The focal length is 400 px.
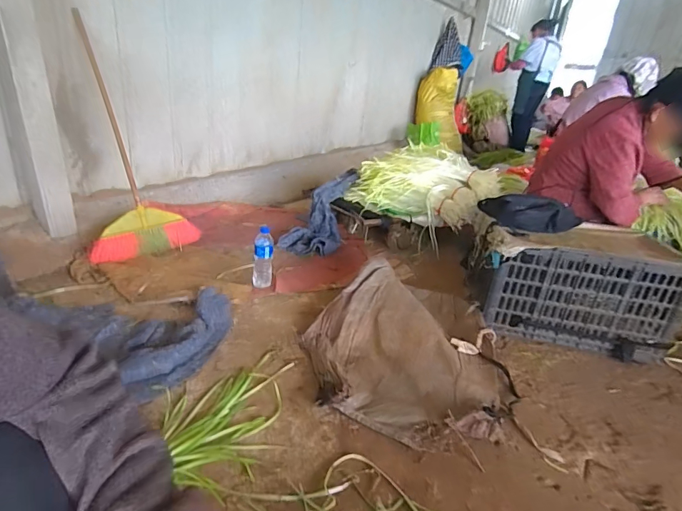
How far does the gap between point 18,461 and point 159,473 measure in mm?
89

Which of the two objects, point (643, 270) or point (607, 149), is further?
point (607, 149)

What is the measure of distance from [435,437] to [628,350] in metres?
0.744

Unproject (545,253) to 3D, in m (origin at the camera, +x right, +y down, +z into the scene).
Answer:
(0.568, -0.005, 1.187)

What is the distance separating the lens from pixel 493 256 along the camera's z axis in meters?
1.204

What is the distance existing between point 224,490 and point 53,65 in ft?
5.455

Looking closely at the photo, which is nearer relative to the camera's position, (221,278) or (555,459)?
(555,459)

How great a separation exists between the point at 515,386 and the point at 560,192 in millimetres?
798

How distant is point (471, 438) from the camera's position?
2.887ft

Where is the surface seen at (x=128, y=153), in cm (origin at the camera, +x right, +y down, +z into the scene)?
(-92.5, -44.2, 167.5)

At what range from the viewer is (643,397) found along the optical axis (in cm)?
109.8

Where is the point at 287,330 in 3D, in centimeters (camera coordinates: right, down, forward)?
(-15.9, 21.9, 117.1)

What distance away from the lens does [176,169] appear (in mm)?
1984

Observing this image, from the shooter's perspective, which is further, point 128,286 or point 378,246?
point 378,246

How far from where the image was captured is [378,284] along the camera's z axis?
1322 millimetres

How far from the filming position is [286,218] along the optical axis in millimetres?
2249

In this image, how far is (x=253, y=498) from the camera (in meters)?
0.693

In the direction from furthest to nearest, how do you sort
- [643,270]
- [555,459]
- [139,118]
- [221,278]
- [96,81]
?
[139,118] → [96,81] → [221,278] → [643,270] → [555,459]

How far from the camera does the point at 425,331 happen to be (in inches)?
46.15

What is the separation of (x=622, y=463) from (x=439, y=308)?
0.609 metres

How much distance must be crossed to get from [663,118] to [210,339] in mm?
1698

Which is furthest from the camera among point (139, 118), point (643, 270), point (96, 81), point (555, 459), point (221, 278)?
point (139, 118)

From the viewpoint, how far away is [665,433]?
0.985 m
